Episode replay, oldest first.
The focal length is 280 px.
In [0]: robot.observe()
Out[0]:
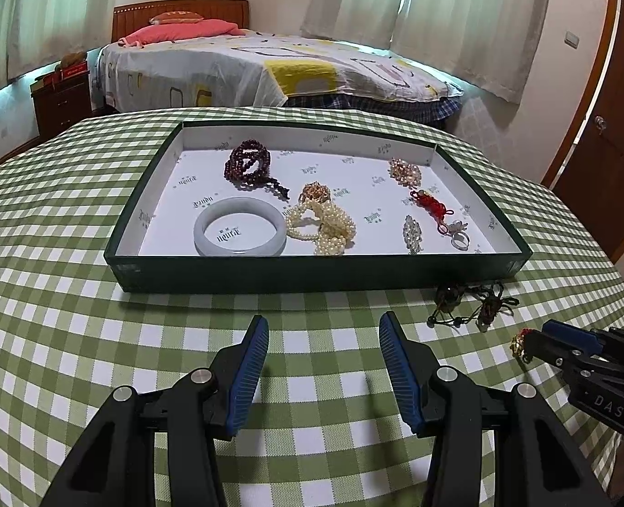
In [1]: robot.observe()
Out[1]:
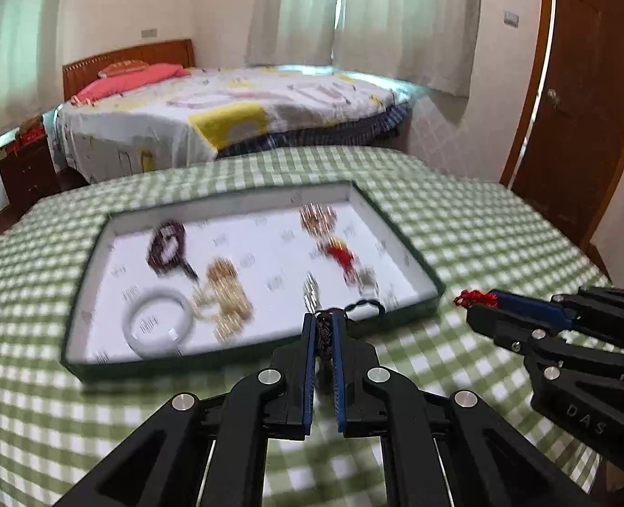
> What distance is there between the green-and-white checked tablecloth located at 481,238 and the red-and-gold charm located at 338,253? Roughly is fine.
The Euclidean distance from the green-and-white checked tablecloth located at 481,238 to the red-and-gold charm located at 338,253 measures 230 mm.
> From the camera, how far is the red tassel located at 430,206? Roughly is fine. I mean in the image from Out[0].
Measured from the camera, the red tassel located at 430,206 is 271 mm away.
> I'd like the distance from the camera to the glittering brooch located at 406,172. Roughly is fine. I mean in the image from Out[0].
The distance from the camera to the glittering brooch located at 406,172 is 313 mm.
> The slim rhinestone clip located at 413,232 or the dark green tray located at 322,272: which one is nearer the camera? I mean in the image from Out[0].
Of the two, the slim rhinestone clip located at 413,232 and the dark green tray located at 322,272, the one nearest the camera is the dark green tray.
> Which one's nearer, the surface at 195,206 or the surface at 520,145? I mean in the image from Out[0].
Looking at the surface at 195,206 and the surface at 520,145, the camera sits closer to the surface at 195,206.
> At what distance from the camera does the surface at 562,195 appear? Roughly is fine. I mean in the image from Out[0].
The camera's distance to the surface at 562,195 comes out to 1178 mm.
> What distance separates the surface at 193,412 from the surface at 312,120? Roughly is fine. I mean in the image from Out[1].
The direct distance between the surface at 193,412 and the surface at 312,120 works out to 906 mm.
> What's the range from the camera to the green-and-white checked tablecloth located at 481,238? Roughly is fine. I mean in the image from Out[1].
The depth of the green-and-white checked tablecloth located at 481,238 is 358 mm.
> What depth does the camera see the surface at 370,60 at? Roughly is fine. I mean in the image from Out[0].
Relative to the camera, the surface at 370,60 sits at a depth of 1048 mm.
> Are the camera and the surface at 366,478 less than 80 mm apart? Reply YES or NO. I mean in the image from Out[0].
NO.
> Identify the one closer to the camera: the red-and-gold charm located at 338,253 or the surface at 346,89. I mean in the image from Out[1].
Comparing the red-and-gold charm located at 338,253 and the surface at 346,89, the smaller distance from the camera belongs to the red-and-gold charm located at 338,253.
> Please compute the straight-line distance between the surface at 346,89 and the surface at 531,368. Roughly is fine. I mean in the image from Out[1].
The distance of the surface at 346,89 from the surface at 531,368 is about 1384 mm.
